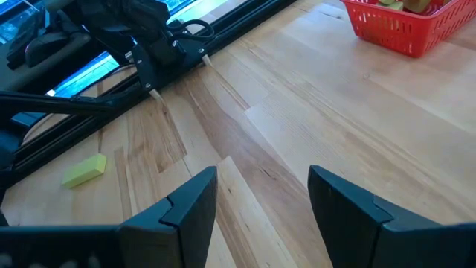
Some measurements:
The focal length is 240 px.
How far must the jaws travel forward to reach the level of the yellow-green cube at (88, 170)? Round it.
20 centimetres
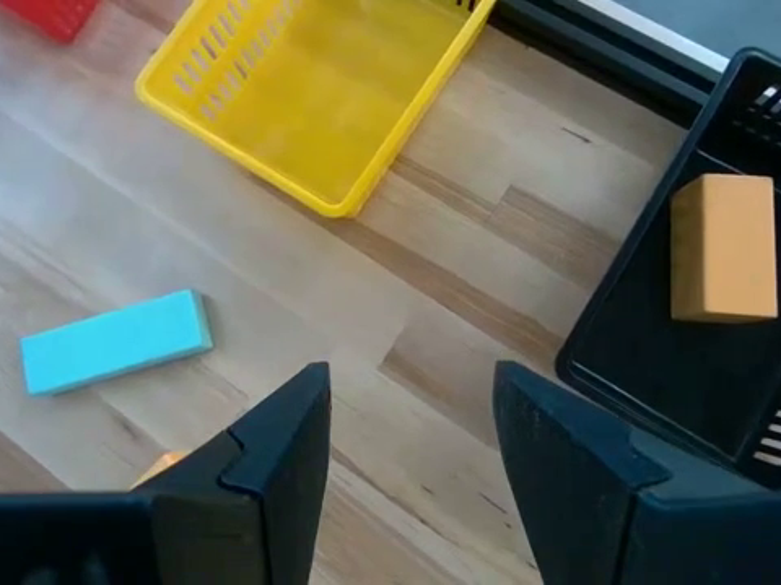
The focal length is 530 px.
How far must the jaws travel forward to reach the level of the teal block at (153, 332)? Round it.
13 centimetres
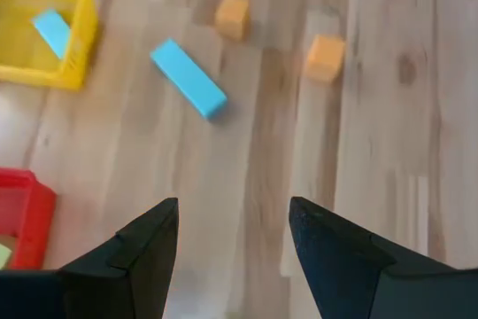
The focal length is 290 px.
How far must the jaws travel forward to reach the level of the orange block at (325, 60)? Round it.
19 centimetres
